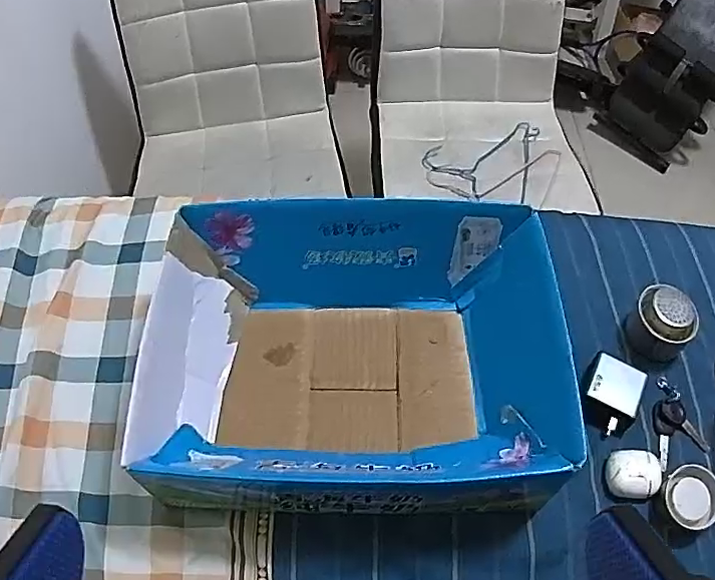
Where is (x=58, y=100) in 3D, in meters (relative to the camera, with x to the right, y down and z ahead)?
(-0.616, -0.405, 1.133)

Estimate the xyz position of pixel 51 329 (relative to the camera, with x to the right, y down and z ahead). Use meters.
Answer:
(-0.328, 0.039, 0.601)

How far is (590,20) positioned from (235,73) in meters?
1.557

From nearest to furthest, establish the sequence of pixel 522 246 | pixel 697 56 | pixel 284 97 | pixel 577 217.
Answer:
1. pixel 522 246
2. pixel 577 217
3. pixel 284 97
4. pixel 697 56

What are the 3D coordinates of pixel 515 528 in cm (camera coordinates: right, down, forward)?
(13.9, 20.5, 49.2)

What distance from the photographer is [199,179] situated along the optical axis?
1181 mm

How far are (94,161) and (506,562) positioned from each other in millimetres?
1263

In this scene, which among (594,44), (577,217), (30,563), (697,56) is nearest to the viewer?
(30,563)

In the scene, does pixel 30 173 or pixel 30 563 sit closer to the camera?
pixel 30 563

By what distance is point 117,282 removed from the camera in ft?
2.098

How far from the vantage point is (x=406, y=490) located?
0.439 m

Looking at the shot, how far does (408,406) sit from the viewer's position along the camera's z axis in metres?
0.558

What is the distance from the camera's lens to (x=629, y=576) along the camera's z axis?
0.312 feet

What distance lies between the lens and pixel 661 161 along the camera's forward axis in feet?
5.896

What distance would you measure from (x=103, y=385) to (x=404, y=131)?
2.829 ft

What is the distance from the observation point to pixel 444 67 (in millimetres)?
1240

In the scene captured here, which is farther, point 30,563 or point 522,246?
point 522,246

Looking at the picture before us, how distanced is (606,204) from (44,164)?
4.908 feet

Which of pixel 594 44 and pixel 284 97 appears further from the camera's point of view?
pixel 594 44

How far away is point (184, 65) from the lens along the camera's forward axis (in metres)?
1.162

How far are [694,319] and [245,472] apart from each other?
1.523 ft

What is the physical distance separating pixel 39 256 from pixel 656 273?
72.1 centimetres

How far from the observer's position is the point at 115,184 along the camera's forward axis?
147.1 cm
